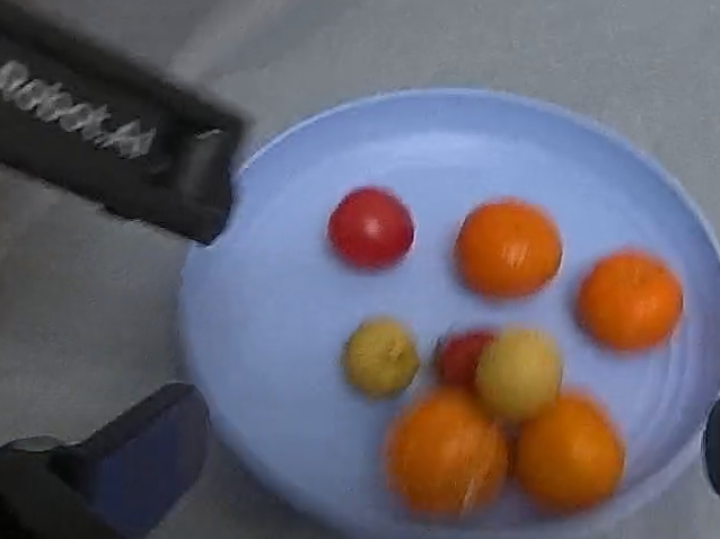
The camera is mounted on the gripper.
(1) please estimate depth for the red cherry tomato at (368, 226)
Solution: Somewhere near 30.9 centimetres.
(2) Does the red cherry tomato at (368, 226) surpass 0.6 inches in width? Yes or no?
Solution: yes
